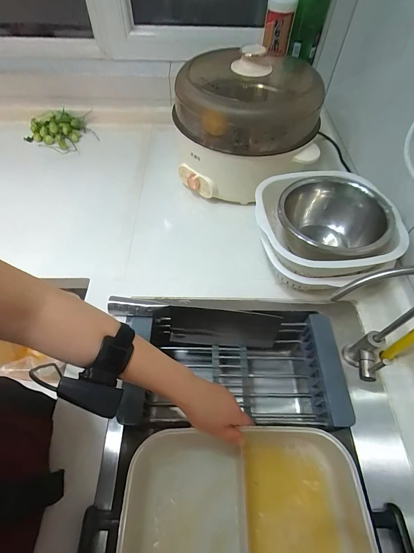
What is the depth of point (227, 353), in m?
0.464
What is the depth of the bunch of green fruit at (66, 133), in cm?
79.5
